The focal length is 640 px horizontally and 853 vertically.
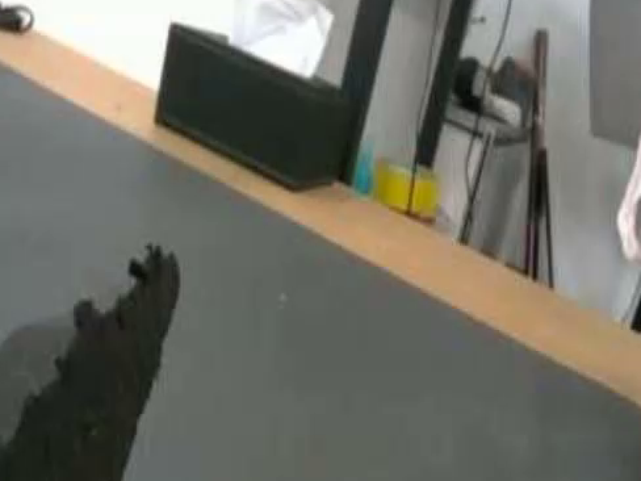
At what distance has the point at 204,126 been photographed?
81.1 centimetres

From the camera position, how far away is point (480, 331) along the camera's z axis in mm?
543

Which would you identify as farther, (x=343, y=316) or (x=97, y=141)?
(x=97, y=141)

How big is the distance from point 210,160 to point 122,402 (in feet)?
2.187

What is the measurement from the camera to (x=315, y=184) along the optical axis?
0.830m

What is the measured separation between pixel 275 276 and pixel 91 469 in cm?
39.8

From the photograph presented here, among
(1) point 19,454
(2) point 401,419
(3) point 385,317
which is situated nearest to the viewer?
(1) point 19,454

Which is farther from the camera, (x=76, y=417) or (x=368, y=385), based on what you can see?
(x=368, y=385)

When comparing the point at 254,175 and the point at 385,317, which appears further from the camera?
the point at 254,175

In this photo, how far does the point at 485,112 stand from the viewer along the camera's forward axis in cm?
224.3

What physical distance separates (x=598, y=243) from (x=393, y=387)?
105.50 inches

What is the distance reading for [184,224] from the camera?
0.530m

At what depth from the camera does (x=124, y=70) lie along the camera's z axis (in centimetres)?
105.1

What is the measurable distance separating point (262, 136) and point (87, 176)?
26.5 centimetres

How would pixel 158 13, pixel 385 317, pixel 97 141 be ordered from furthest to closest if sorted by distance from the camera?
pixel 158 13, pixel 97 141, pixel 385 317

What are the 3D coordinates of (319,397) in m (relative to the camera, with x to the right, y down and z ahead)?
(0.001, 0.070, 0.381)

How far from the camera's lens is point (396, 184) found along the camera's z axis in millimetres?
1256

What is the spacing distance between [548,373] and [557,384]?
0.45 inches

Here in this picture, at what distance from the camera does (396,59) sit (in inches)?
48.63

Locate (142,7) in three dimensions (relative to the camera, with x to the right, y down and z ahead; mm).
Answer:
(-267, -266, 1024)

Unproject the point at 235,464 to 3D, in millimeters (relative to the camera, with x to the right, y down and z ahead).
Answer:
(-40, 81, 311)

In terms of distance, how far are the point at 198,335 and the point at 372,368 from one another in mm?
114

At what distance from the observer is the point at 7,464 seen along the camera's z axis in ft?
0.271
